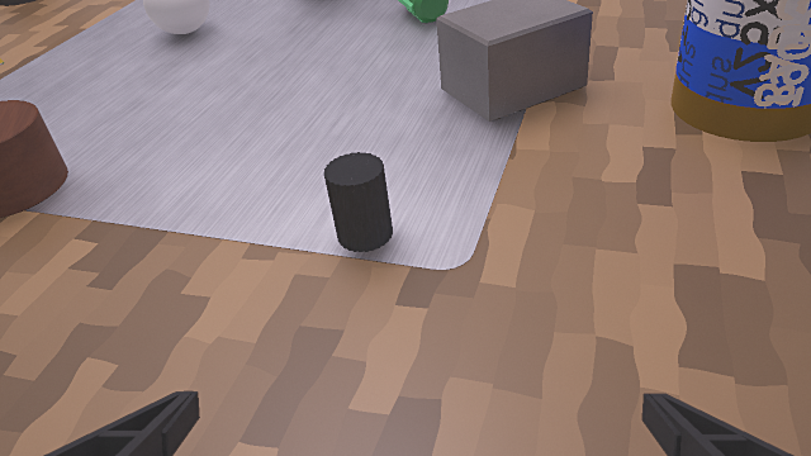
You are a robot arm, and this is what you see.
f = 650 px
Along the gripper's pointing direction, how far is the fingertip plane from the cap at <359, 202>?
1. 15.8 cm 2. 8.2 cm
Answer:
2
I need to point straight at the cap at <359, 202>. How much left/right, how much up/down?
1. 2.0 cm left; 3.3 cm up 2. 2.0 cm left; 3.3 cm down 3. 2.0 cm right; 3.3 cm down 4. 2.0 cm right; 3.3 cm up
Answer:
1
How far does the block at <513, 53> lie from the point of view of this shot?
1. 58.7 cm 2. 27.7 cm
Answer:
2
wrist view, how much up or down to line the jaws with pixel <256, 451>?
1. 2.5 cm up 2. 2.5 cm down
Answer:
2
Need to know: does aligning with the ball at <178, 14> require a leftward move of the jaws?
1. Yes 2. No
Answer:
1
